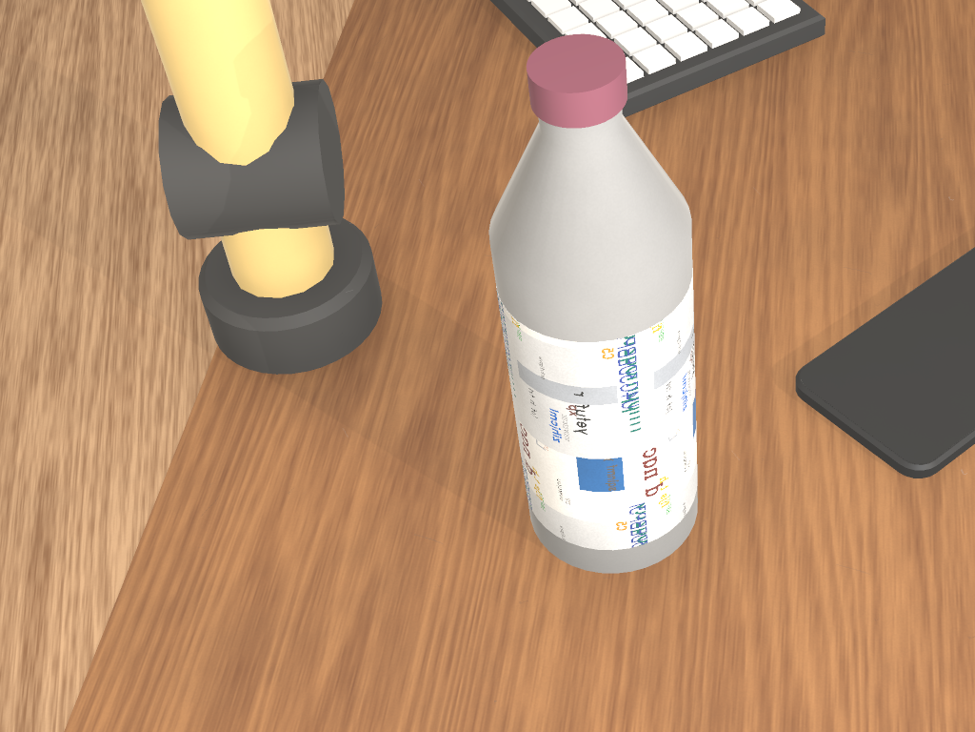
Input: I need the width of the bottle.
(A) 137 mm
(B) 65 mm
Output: (B) 65 mm
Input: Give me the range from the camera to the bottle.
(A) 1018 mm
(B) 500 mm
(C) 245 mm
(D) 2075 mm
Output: (B) 500 mm
